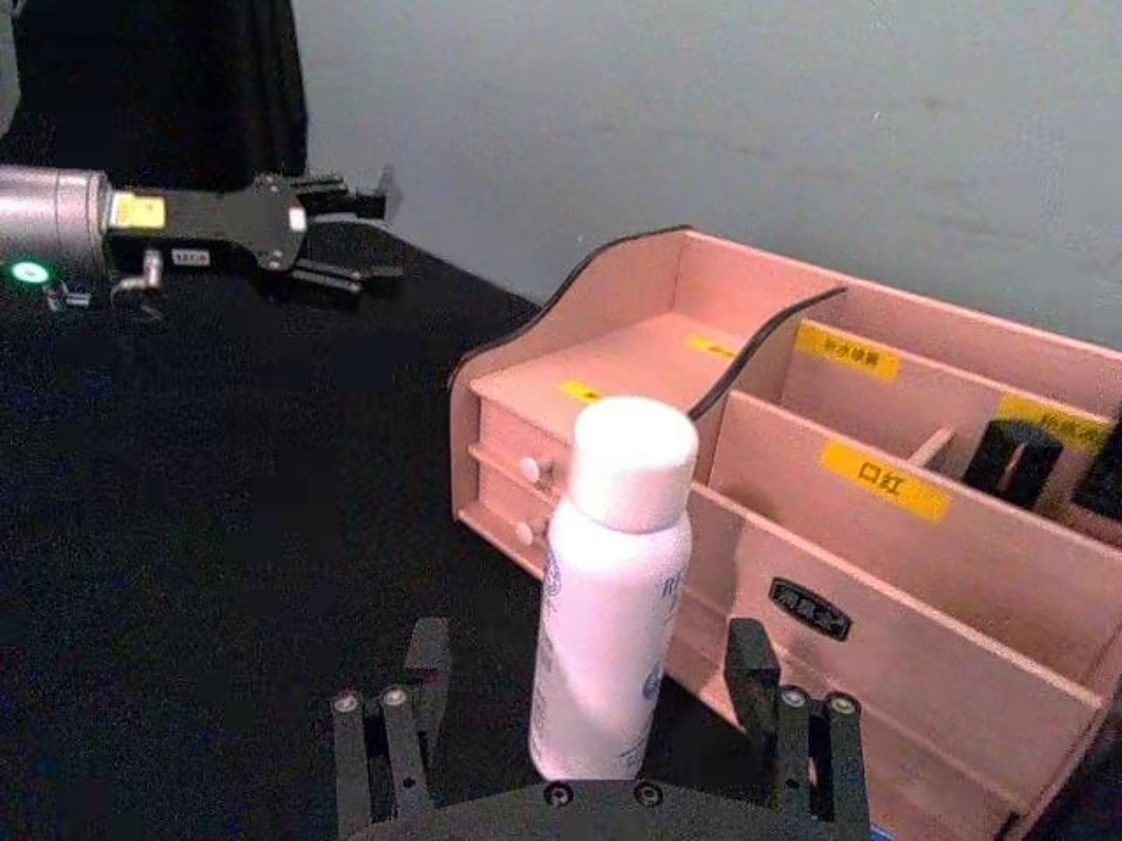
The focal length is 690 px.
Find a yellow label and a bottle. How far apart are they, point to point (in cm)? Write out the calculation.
Yellow label: at (901, 489), depth ≈ 26.7 cm
Bottle: at (617, 538), depth ≈ 19.6 cm
Difference across the image ≈ 11.7 cm
Depth difference = 26.7 - 19.6 = 7.1 cm
Distance = √(difference across the image² + depth difference²) = √(11.7² + 7.1²) = 13.7 cm
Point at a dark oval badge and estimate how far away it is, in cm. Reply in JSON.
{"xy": [800, 603], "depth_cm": 24.8}
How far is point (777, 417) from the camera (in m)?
0.30
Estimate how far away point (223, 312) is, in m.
0.62
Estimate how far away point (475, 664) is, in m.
0.30
